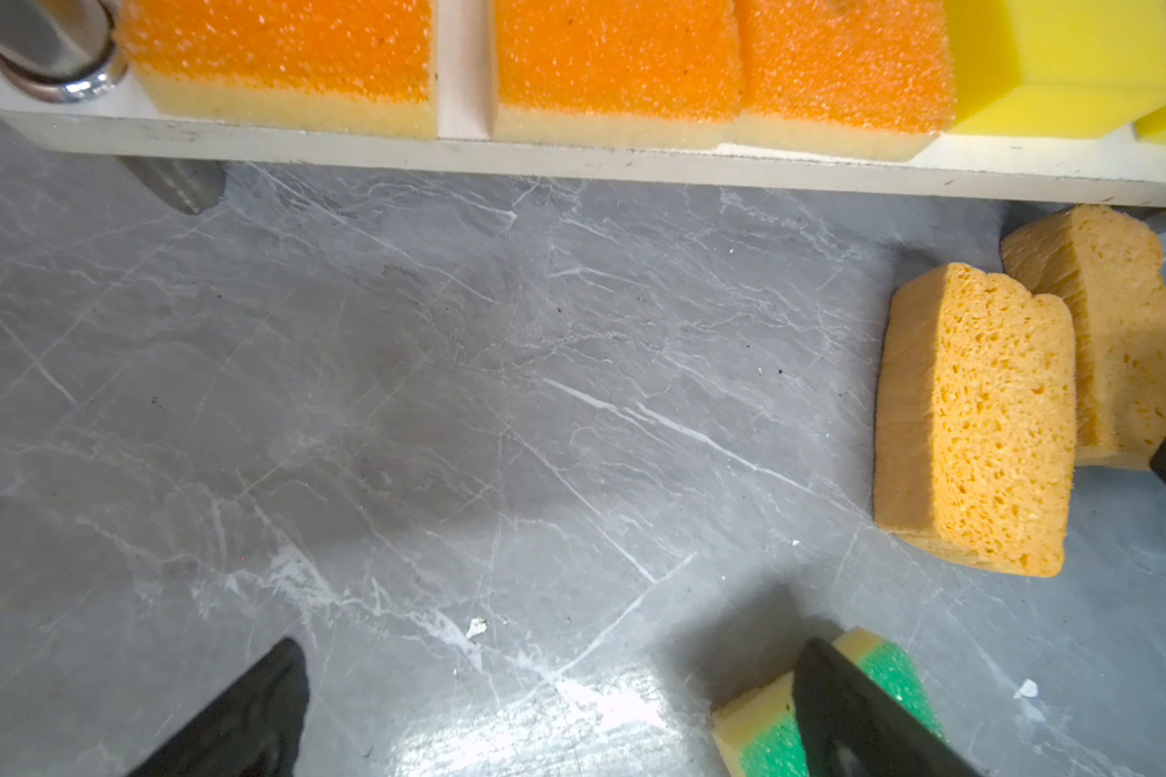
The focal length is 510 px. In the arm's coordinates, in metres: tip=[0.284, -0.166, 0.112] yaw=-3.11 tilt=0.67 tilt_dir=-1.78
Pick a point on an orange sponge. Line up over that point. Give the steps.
Orange sponge: at (838, 4)
Going straight down, the gripper lands at: (496, 577)
Error right in the image ≈ 0.089 m
Error up in the image ≈ 0.163 m
Image right, in the arm's axes = (cos(yaw), sin(yaw)) = (cos(-3.11), sin(-3.11)) = (-1.000, -0.032)
Image up, in the arm's axes = (-sin(yaw), cos(yaw)) = (0.032, -1.000)
Move = error right · image right + error up · image up = 0.089 · (-1.000, -0.032) + 0.163 · (0.032, -1.000) = (-0.084, -0.166) m
Target = tip + move = (0.284, -0.166) + (-0.084, -0.166) = (0.200, -0.332) m
Length of the move = √((-0.084)² + (-0.166)²) = 0.186 m
Lined up before moving (within 0.02 m)? 0.186 ≥ 0.02, so no
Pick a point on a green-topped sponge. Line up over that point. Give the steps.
Green-topped sponge: at (753, 727)
Going straight down, the gripper lands at: (496, 577)
Error right in the image ≈ 0.083 m
Error up in the image ≈ -0.042 m
Image right, in the arm's axes = (cos(yaw), sin(yaw)) = (cos(-3.11), sin(-3.11)) = (-1.000, -0.032)
Image up, in the arm's axes = (-sin(yaw), cos(yaw)) = (0.032, -1.000)
Move = error right · image right + error up · image up = 0.083 · (-1.000, -0.032) + (-0.042) · (0.032, -1.000) = (-0.084, 0.039) m
Target = tip + move = (0.284, -0.166) + (-0.084, 0.039) = (0.200, -0.127) m
Length of the move = √((-0.084)² + 0.039²) = 0.093 m
Lined up before moving (within 0.02 m)? 0.093 ≥ 0.02, so no
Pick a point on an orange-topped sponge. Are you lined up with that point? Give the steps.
Orange-topped sponge: at (282, 31)
Going straight down, the gripper lands at: (496, 577)
Error right in the image ≈ -0.062 m
Error up in the image ≈ 0.130 m
Image right, in the arm's axes = (cos(yaw), sin(yaw)) = (cos(-3.11), sin(-3.11)) = (-1.000, -0.032)
Image up, in the arm's axes = (-sin(yaw), cos(yaw)) = (0.032, -1.000)
Move = error right · image right + error up · image up = -0.062 · (-1.000, -0.032) + 0.130 · (0.032, -1.000) = (0.066, -0.128) m
Target = tip + move = (0.284, -0.166) + (0.066, -0.128) = (0.350, -0.294) m
Length of the move = √(0.066² + (-0.128)²) = 0.144 m
Lined up (within 0.02 m)? 0.144 ≥ 0.02, so no
